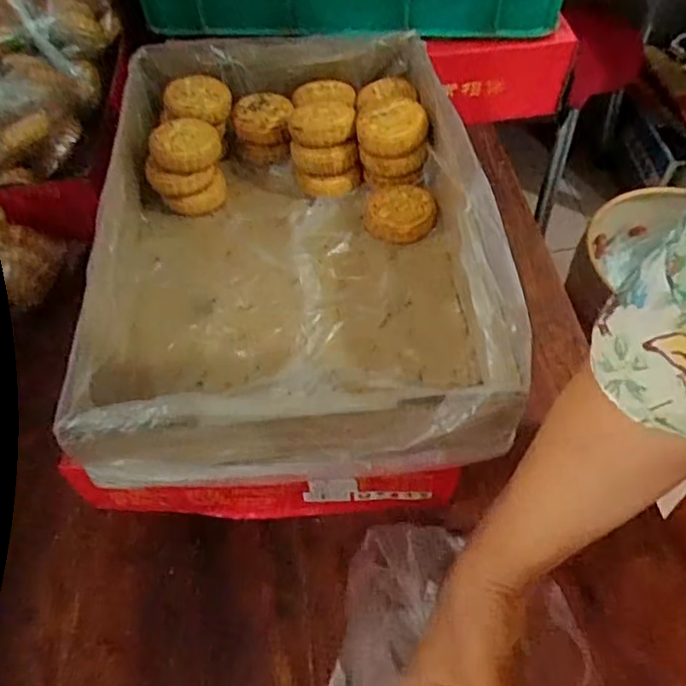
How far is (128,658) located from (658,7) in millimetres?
1525

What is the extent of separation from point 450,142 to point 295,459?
0.986 feet

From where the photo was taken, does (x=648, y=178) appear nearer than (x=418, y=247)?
No

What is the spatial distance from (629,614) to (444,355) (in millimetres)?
248

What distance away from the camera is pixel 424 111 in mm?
585

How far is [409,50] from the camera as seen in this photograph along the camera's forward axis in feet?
2.066

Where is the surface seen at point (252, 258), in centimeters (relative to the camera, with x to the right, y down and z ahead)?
(-8.4, -7.9, 58.1)

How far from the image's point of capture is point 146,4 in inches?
28.65

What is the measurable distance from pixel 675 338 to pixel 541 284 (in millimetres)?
372

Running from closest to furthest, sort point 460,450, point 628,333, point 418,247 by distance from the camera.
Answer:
1. point 628,333
2. point 460,450
3. point 418,247

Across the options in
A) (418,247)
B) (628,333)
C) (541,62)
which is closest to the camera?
(628,333)

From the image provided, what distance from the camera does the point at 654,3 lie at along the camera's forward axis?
4.288 feet

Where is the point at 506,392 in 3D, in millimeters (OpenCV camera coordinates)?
(108, 32, 411)

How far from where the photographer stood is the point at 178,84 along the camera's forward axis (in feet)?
2.009

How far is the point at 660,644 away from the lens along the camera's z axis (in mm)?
477

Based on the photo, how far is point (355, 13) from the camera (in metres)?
0.745

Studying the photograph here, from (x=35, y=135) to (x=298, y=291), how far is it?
0.282 m

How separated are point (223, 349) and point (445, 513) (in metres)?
0.236

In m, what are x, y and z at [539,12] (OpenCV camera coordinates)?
(0.225, -0.378, 0.712)

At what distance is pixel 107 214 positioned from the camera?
19.25 inches

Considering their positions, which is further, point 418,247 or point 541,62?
point 541,62

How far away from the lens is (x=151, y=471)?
0.422 metres

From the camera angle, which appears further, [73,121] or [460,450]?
[73,121]
